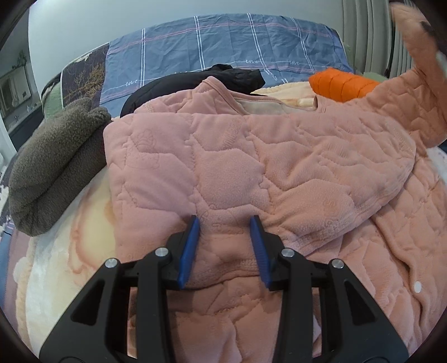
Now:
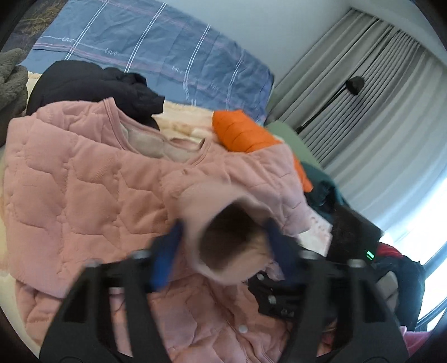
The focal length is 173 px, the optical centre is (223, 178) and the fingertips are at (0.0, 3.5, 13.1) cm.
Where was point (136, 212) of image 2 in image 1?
[284, 164]
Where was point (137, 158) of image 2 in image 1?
[263, 117]
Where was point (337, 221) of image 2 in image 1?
out of view
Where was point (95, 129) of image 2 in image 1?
[207, 105]
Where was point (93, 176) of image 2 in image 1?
[223, 142]
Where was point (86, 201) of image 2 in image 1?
[222, 170]
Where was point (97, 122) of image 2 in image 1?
[207, 98]
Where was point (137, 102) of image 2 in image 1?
[236, 79]
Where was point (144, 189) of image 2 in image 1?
[284, 140]
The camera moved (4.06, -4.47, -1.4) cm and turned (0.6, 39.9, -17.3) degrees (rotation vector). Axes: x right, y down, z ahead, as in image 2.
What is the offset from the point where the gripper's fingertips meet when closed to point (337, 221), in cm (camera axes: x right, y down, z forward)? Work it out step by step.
In image 1: out of view, so can't triangulate
Depth by eye: about 13.0 cm
Right of the camera: about 10.5 cm
Down from the camera: about 4.0 cm
Offset = (right, down, depth) - fingertips = (10.5, 4.0, 13.0) - (0.0, 3.5, 13.1) = (10.5, 0.5, -0.1) cm
If I closed now, would that point be between the fingertips? no
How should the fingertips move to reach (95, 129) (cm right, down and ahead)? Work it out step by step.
In image 1: (207, 105)
Lens distortion: too large to triangulate
Depth by eye: about 13.8 cm
Right of the camera: about -13.3 cm
Down from the camera: about -5.1 cm
Offset = (right, down, depth) - fingertips = (-13.3, -5.1, 13.8) - (0.0, 3.5, 13.1) = (-13.3, -8.6, 0.7) cm
If I closed now, would that point be between the fingertips? no
